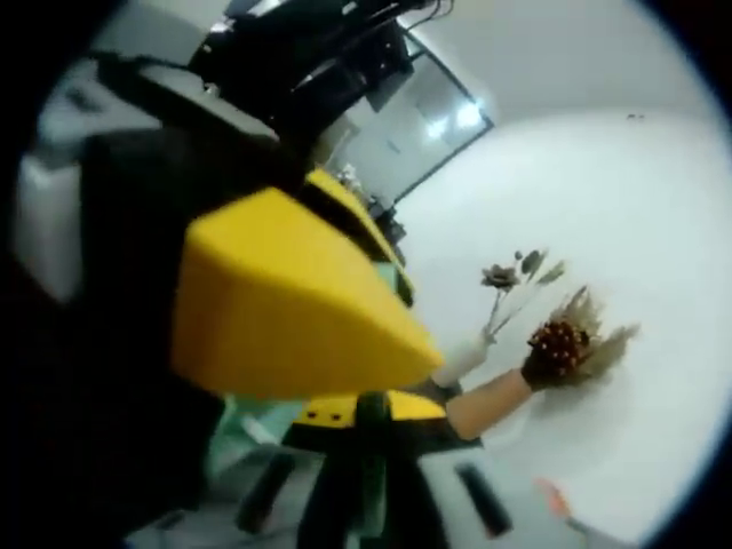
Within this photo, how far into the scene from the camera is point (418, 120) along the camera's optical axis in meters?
1.961

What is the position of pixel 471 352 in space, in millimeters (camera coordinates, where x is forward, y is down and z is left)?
(391, 140, -174)

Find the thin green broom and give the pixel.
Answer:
(372, 462)

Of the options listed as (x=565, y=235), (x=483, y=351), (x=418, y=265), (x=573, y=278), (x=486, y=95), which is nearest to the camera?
(x=483, y=351)

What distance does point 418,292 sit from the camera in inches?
38.65

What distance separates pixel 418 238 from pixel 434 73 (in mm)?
1901

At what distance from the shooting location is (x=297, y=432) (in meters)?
0.065

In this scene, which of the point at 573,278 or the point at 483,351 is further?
the point at 573,278

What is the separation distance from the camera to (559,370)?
0.256 m

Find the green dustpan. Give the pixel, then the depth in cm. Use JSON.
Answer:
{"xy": [246, 421], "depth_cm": 10.6}

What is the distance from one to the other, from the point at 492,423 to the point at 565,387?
13.7 centimetres

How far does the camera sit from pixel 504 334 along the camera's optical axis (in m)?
0.541

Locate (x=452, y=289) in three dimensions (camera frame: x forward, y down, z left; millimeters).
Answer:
(833, 53, -278)

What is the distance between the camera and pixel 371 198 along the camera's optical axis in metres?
1.487

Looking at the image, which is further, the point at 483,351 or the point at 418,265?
the point at 418,265

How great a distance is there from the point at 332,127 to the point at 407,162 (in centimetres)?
81.0

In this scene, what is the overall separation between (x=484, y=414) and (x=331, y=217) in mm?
382

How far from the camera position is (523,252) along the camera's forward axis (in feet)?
2.221

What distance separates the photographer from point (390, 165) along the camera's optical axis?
212.7 centimetres
